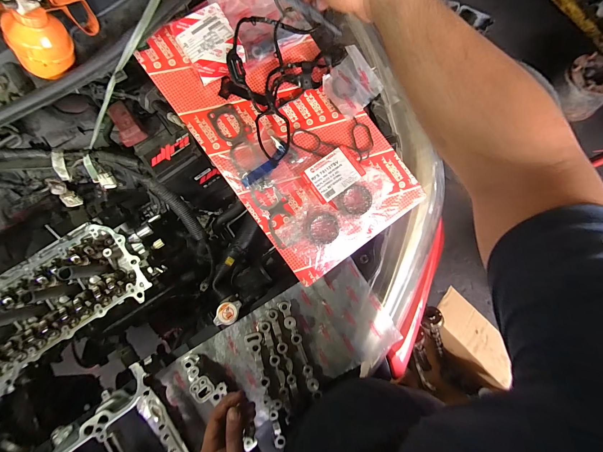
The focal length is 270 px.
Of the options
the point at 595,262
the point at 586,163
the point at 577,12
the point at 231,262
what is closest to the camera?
the point at 595,262

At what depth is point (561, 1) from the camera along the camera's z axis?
1.74m

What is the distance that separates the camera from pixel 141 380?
459 millimetres

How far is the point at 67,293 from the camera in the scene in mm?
666

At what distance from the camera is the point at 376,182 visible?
19.79 inches

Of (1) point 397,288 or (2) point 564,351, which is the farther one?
(1) point 397,288

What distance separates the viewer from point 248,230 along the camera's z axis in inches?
24.56

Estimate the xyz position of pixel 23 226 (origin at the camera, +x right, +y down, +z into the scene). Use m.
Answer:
(-1.056, 0.002, 1.027)

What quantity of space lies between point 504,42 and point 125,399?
2.59m

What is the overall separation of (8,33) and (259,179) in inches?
15.16

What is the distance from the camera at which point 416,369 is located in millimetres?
1305

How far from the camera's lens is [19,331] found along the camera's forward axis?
0.63 m

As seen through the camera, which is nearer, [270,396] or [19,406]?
[270,396]

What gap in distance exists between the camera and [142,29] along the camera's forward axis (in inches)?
17.68

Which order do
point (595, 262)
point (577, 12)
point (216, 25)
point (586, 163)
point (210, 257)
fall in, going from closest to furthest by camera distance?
point (595, 262), point (586, 163), point (216, 25), point (210, 257), point (577, 12)

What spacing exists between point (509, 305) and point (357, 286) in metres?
0.31

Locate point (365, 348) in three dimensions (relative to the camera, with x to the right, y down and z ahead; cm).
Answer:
(11.9, 22.6, 49.9)

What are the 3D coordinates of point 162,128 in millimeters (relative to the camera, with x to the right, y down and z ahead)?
(-268, -188, 520)

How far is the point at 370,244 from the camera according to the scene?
0.52m

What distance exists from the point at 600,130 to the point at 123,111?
2643 mm

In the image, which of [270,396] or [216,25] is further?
[270,396]

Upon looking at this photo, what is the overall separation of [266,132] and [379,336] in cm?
42.7

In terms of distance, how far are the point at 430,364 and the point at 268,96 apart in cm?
142.9
